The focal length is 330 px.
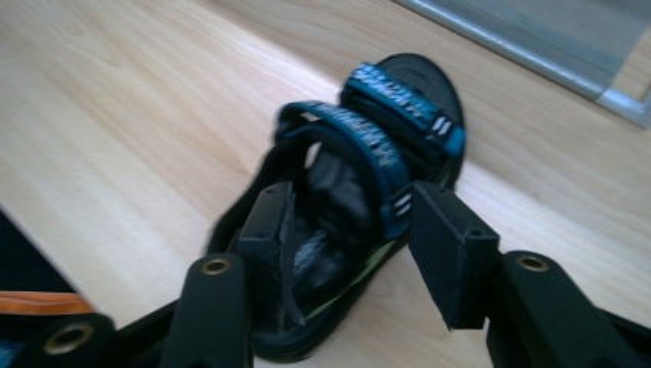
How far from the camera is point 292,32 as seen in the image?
0.839 ft

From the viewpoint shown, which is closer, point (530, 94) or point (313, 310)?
point (313, 310)

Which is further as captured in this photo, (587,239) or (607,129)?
(607,129)

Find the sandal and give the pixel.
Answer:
(361, 201)

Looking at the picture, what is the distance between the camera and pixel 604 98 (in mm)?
214

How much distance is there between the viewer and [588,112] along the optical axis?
220 mm

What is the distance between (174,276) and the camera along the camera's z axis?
0.665 ft

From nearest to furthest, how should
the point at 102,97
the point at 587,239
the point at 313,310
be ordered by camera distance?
the point at 313,310, the point at 587,239, the point at 102,97

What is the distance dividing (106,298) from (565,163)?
0.297 meters

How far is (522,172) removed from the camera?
210 mm

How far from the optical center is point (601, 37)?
0.768 ft

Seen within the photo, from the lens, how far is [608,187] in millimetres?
203

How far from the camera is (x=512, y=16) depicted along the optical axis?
245 mm

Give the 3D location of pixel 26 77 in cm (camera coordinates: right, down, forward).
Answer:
(-23.3, -8.3, 25.9)

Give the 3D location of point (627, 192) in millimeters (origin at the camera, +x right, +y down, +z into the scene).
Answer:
(184, 5, 202)

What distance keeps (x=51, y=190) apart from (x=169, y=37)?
14.2cm

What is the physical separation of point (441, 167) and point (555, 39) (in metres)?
0.156

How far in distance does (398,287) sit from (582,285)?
10.3cm
